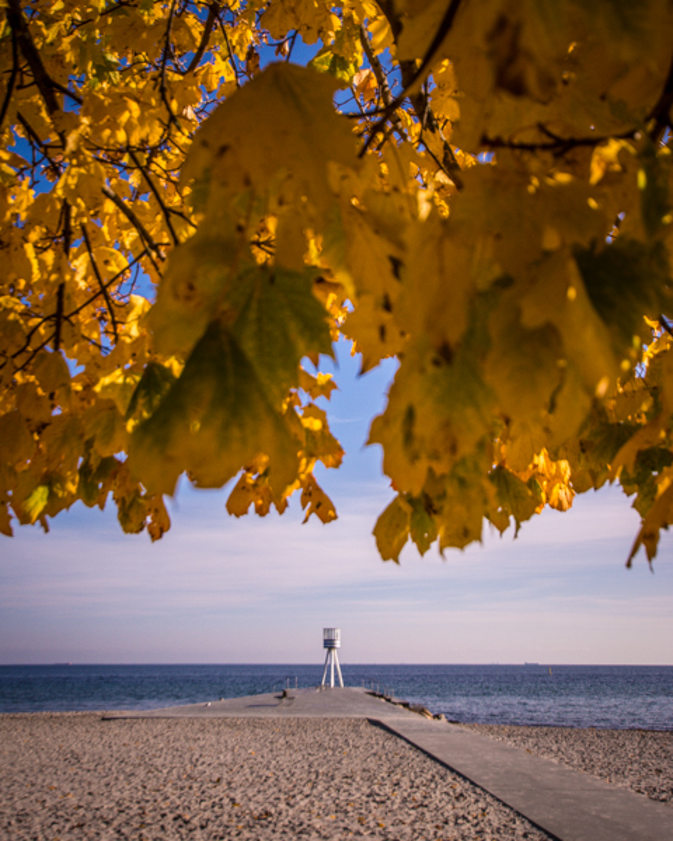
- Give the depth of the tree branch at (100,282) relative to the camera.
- ~1.32 m.
